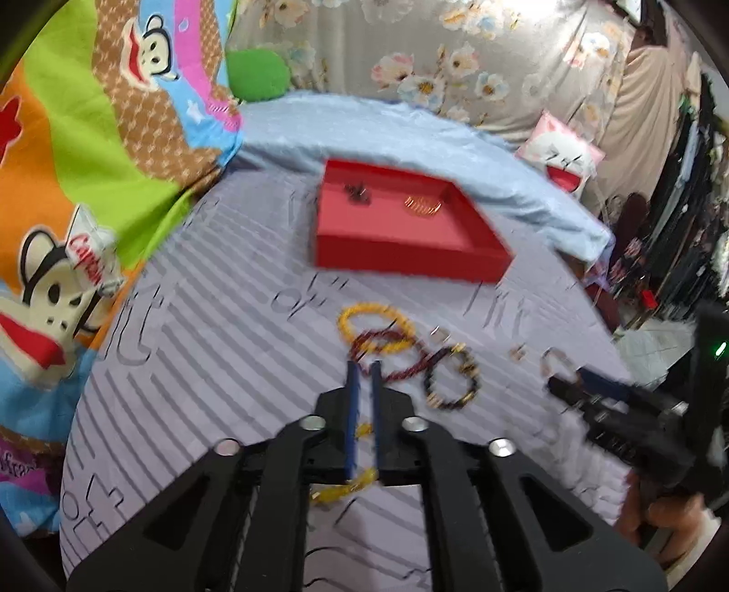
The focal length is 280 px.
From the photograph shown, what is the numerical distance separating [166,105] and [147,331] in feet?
1.343

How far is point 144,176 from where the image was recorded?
0.297m

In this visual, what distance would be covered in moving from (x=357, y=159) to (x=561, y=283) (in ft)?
1.534

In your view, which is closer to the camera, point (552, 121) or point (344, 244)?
point (344, 244)

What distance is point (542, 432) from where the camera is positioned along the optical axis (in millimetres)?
208

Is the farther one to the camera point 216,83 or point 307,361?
point 216,83

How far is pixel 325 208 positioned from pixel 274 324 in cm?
22.2

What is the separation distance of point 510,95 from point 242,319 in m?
1.481

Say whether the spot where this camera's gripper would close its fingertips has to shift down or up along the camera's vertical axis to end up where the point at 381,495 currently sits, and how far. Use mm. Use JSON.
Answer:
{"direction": "down", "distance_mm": 104}

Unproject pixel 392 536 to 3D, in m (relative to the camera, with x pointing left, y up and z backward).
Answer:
(-0.019, -0.164, -0.138)

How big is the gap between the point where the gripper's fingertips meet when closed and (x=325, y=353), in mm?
110

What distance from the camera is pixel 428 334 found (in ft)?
0.888

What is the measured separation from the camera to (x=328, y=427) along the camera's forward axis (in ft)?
0.262

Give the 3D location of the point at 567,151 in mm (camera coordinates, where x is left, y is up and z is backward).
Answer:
(-928, 660, -900)

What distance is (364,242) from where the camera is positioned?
0.926ft

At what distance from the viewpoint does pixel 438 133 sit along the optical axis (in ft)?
3.032

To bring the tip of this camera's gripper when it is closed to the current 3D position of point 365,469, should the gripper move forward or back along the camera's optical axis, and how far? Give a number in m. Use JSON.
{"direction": "forward", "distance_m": 0.041}

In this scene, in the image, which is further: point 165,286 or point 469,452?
point 165,286

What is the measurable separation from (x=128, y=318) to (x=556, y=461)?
0.437 metres

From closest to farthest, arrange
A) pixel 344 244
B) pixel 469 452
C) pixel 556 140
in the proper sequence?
pixel 469 452
pixel 344 244
pixel 556 140

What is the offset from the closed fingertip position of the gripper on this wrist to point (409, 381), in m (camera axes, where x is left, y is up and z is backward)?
(-0.039, -0.039, -0.101)

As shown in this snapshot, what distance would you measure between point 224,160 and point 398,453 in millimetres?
577

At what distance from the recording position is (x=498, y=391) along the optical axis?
0.777ft

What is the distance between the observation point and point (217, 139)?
0.443 meters

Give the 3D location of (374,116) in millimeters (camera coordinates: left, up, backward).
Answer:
(-38, 657, -878)

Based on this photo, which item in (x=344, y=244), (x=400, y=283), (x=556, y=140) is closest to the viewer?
(x=344, y=244)

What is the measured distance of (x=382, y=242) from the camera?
11.18 inches
